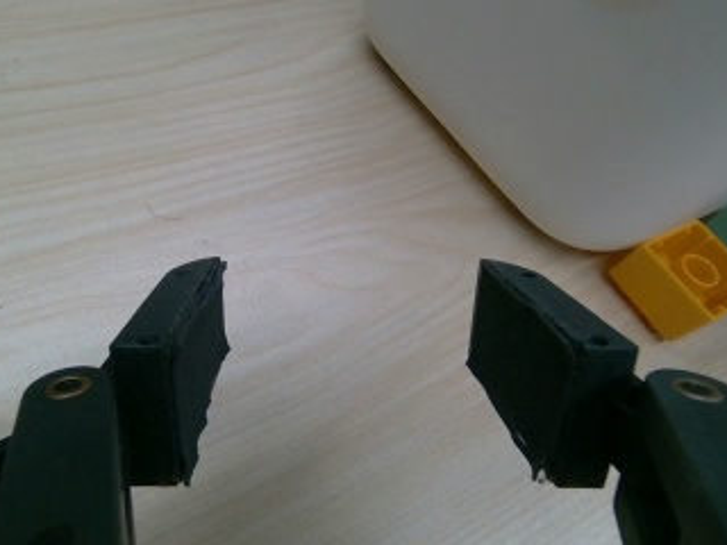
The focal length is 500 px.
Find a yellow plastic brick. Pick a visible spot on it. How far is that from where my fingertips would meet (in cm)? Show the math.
Where the fingertips would meet: pixel (351, 305), depth ≈ 11.4 cm
Yellow plastic brick: pixel (682, 278), depth ≈ 16.7 cm
Forward = object depth − fingertip depth = 16.7 − 11.4 = 5.3 cm
Right of the fingertips ≈ 11.8 cm
Down from the fingertips ≈ -0.6 cm
Total distance = √(forward² + right² + down²) = √(5.3² + 11.8² + (-0.6)²) = 12.9 cm
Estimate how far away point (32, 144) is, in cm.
18.1
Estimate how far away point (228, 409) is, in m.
0.141
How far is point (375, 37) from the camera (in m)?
0.223
